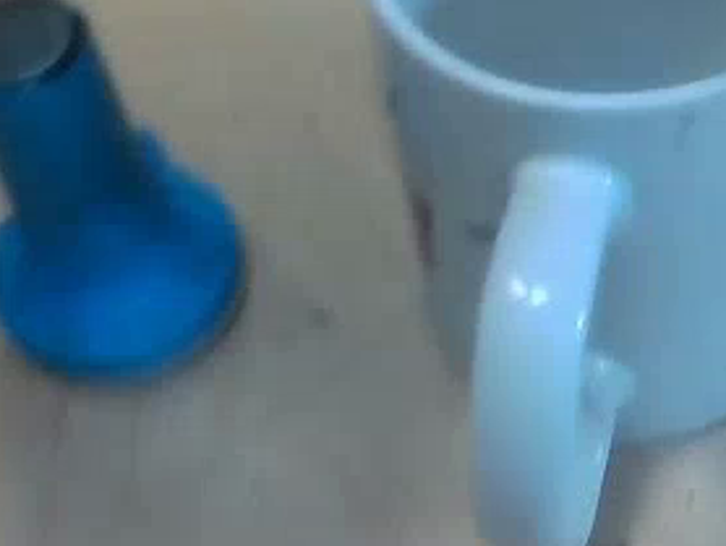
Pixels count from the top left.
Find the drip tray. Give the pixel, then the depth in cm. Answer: I can't spot any drip tray.
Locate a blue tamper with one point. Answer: <95, 205>
